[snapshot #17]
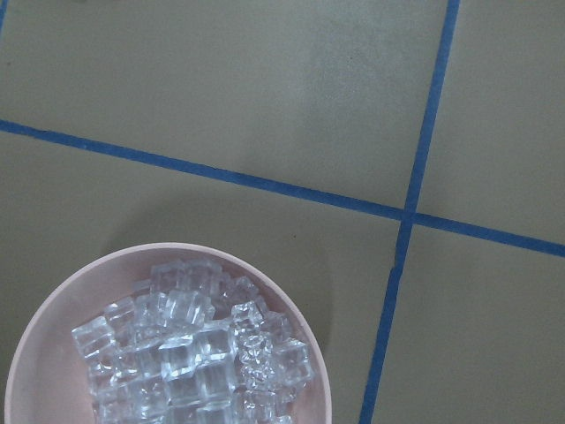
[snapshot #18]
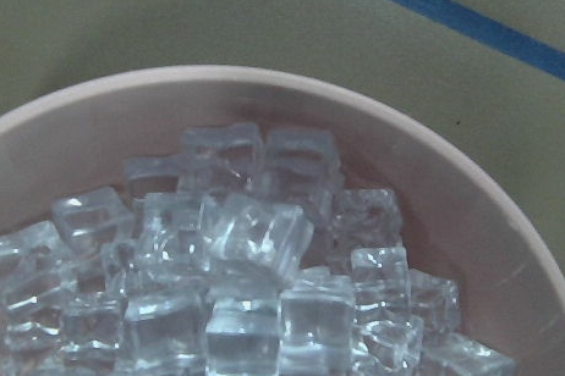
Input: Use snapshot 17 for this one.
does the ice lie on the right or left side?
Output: Left
